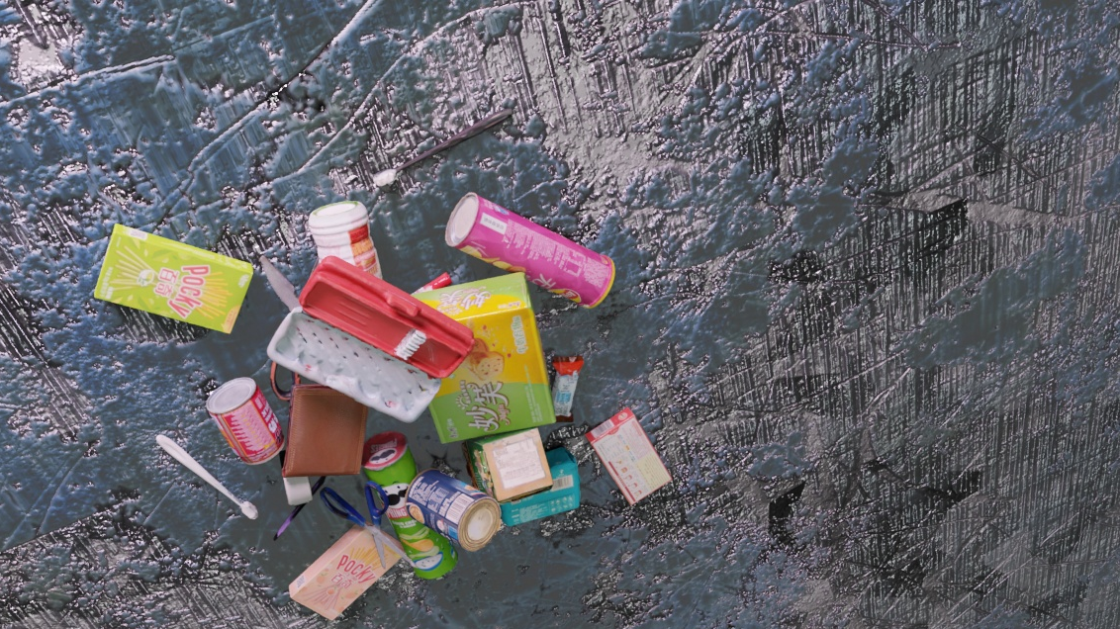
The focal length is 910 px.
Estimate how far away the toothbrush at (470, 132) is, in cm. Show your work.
Edges: (373, 184), (513, 113)
Physical size across the line of sight ≈ 18.1 cm
Size in pixels = √((513 - 373)² + (184 - 113)²) = 157 px
Depth = focal length × physical size / size in pixels = 910 × 18.1 / 157 = 104.9 cm
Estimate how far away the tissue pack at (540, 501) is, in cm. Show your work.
Edges: (499, 502), (580, 480)
Physical size across the line of sight ≈ 12.2 cm
Size in pixels = √((580 - 499)² + (502 - 480)²) = 84 px
Depth = focal length × physical size / size in pixels = 910 × 12.2 / 84 = 132.2 cm
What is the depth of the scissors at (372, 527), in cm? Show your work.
Edges: (320, 491), (414, 563)
Physical size across the line of sight ≈ 16.2 cm
Size in pixels = √((414 - 320)² + (563 - 491)²) = 118 px
Depth = focal length × physical size / size in pixels = 910 × 16.2 / 118 = 124.9 cm
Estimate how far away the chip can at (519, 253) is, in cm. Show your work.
Edges: (451, 214), (609, 290)
Physical size across the line of sight ≈ 21.7 cm
Size in pixels = √((609 - 451)² + (290 - 214)²) = 175 px
Depth = focal length × physical size / size in pixels = 910 × 21.7 / 175 = 112.8 cm
